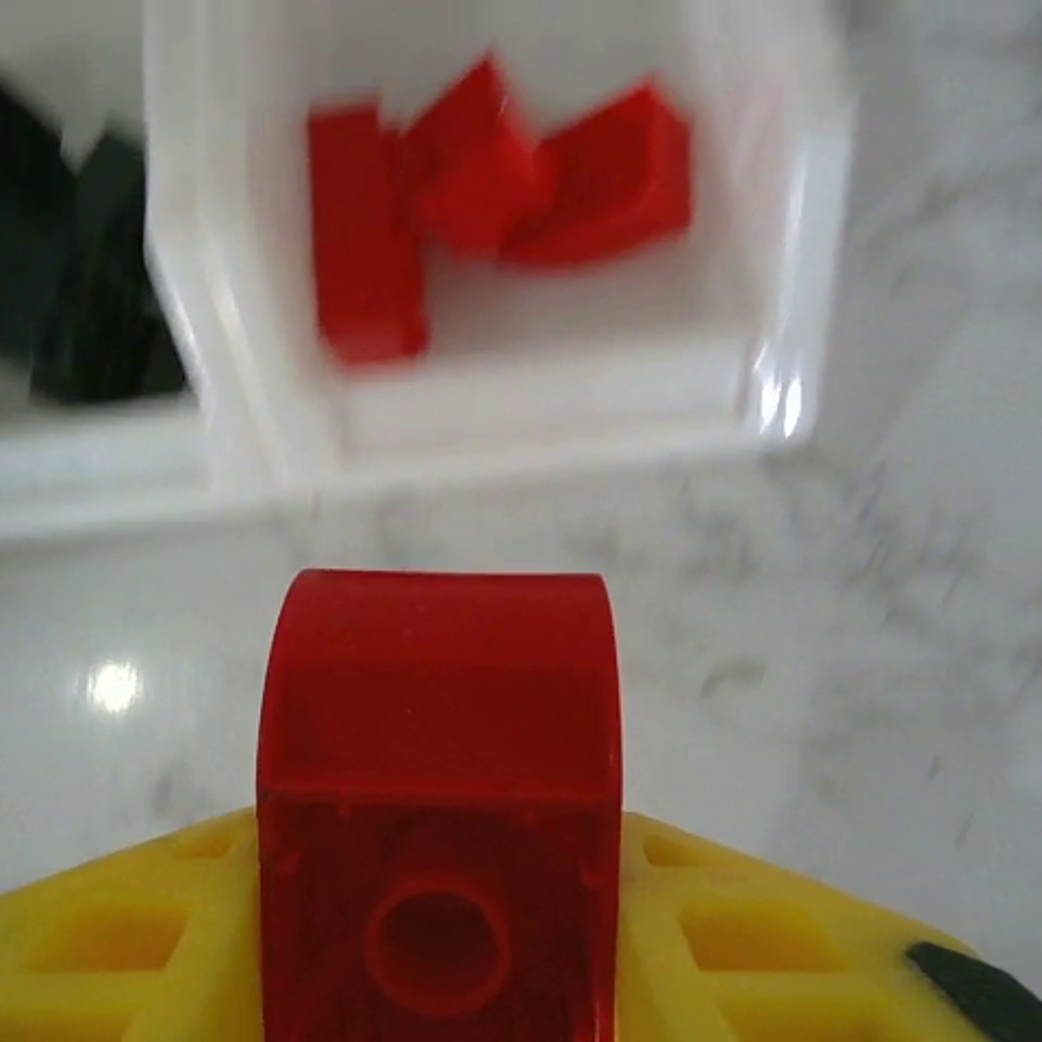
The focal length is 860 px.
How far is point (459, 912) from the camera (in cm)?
7.1
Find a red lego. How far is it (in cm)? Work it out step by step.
Pixel: (441, 765)
Endpoints: (259, 807), (619, 807)
Apparent size = 619 - 259 = 360 px
Actual size ~ 3.0 cm
Distance from the camera = focal length * actual size / apparent size = 860 * 3.0 / 360 = 7.2 cm
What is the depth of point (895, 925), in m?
0.066
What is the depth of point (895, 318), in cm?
21.7
